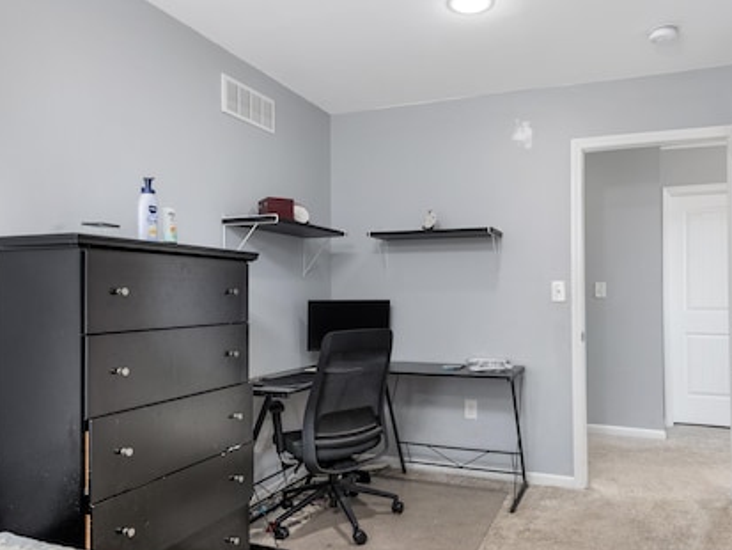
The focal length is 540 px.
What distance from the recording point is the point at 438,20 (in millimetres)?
2517

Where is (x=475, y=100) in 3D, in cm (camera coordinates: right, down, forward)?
(72, -113, 348)

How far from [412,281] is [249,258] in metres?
1.52

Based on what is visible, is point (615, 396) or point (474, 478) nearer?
point (474, 478)

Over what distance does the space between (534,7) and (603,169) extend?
2.36 m

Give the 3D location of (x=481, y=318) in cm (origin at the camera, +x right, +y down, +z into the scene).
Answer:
(76, 28, 343)

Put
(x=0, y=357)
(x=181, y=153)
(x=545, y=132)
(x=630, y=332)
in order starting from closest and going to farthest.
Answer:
(x=0, y=357) < (x=181, y=153) < (x=545, y=132) < (x=630, y=332)

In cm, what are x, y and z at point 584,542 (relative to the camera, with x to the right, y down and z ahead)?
(104, 127, 243)

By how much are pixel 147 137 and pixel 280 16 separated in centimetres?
81

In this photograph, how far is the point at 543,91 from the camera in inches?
130

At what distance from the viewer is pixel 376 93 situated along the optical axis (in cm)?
348

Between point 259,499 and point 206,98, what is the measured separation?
2.15 m

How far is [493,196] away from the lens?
3.41 metres

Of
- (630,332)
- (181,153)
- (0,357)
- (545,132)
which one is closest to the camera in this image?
(0,357)

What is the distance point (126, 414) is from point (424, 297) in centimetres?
216

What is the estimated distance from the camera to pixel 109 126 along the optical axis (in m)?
2.29

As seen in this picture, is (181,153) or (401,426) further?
(401,426)

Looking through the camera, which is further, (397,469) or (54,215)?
(397,469)

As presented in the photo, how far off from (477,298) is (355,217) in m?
1.04

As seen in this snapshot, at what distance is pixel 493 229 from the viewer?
3275 millimetres

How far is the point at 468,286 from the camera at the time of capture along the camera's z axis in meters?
3.47

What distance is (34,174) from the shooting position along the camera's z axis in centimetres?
201

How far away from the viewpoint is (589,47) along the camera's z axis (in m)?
2.72
